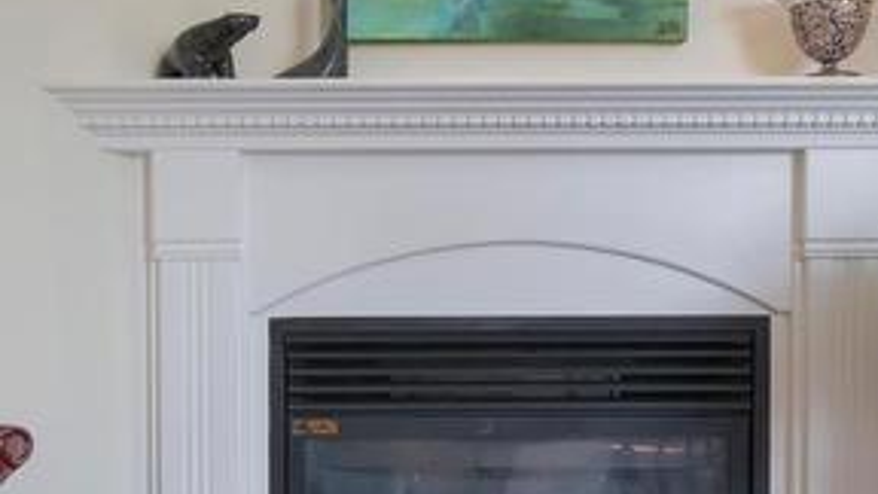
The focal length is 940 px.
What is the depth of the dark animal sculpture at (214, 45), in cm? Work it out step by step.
Endpoints: (156, 76), (260, 16)
True size ≈ 22.1 cm
Apparent size = √((260 − 156)² + (76 − 16)²) = 120 px
Depth = focal length × true size ÷ apparent size = 940 × 22.1 ÷ 120 = 173.1 cm
